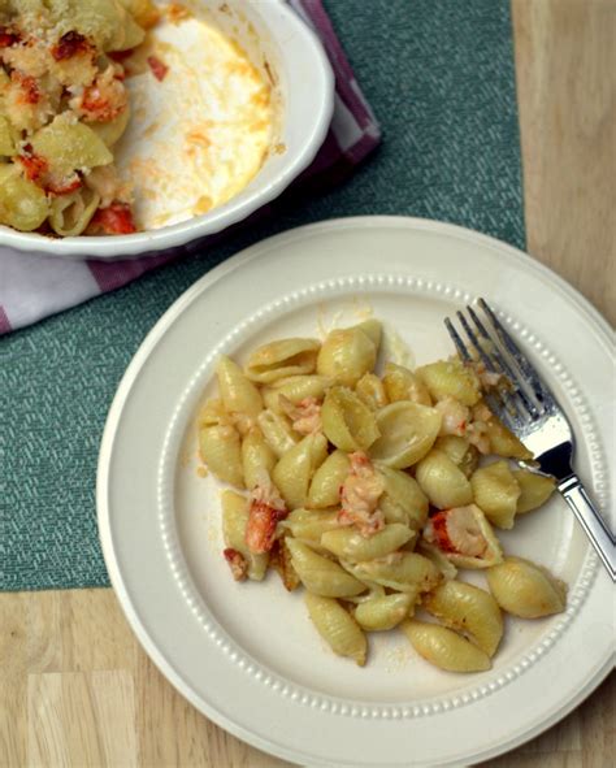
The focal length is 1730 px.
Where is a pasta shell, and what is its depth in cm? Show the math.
Location: (365, 545)
Edges: (321, 545), (413, 537)
Apparent span = sqrt((413 - 321)^2 + (545 - 537)^2) = 92 px
Physical span: about 3.9 cm
Depth = focal length * physical span / apparent span = 1730 * 3.9 / 92 = 73.3 cm
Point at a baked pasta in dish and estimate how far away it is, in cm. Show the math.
Location: (377, 494)
Edges: (221, 359), (538, 616)
Apparent span = sqrt((538 - 221)^2 + (616 - 359)^2) = 408 px
Physical span: about 17.7 cm
Depth = focal length * physical span / apparent span = 1730 * 17.7 / 408 = 75.1 cm
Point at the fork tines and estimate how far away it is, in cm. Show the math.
Location: (500, 363)
Edges: (465, 308), (538, 417)
Apparent span = sqrt((538 - 465)^2 + (417 - 308)^2) = 131 px
Physical span: about 5.8 cm
Depth = focal length * physical span / apparent span = 1730 * 5.8 / 131 = 76.6 cm
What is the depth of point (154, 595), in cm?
75.5
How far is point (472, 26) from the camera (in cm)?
82.4
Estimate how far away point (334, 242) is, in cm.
77.7
